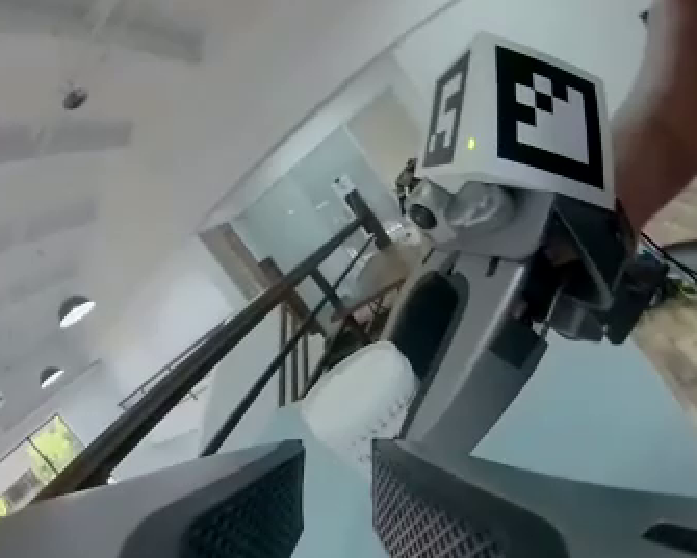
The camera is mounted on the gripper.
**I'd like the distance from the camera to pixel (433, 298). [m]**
0.185

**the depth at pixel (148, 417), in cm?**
71.1

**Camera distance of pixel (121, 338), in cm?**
467.3

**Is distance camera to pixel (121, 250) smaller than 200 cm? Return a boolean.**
False

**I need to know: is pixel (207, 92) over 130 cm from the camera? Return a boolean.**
True

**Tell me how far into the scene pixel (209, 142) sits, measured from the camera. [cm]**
329.0

